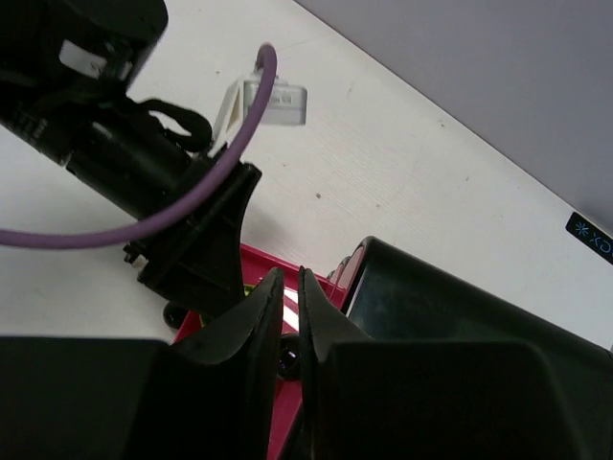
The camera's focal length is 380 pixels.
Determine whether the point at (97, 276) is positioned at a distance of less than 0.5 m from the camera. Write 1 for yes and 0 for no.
1
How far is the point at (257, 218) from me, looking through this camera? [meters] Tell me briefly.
Around 0.428 m.
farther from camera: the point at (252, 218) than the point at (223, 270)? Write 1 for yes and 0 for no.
1
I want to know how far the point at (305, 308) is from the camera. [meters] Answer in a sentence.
It's roughly 0.103 m from the lens.
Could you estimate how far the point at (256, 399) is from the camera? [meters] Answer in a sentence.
It's roughly 0.092 m from the lens.
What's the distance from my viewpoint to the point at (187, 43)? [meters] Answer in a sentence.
It's roughly 0.484 m from the lens.
